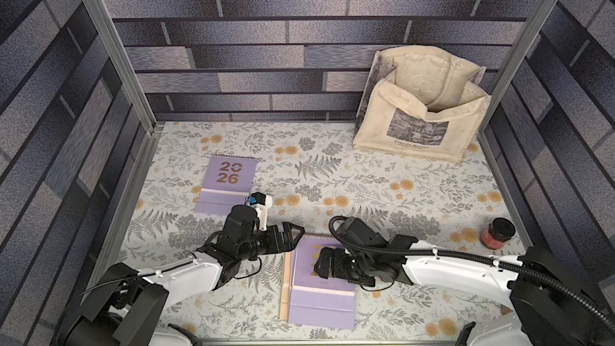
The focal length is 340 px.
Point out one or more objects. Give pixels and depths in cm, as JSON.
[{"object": "red jar black lid", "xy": [499, 231], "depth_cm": 87.6}, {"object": "cream canvas tote bag", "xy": [429, 102], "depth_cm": 113.5}]
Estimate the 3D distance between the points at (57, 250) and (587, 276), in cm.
124.0
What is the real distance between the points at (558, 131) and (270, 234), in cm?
78.2
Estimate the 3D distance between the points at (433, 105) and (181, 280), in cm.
92.5
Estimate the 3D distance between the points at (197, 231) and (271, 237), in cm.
28.5
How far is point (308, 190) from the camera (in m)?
1.058
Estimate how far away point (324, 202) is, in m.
1.030
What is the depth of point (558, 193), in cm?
88.8
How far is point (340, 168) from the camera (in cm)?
111.5
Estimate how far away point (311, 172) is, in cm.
110.0
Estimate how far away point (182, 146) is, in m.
1.173
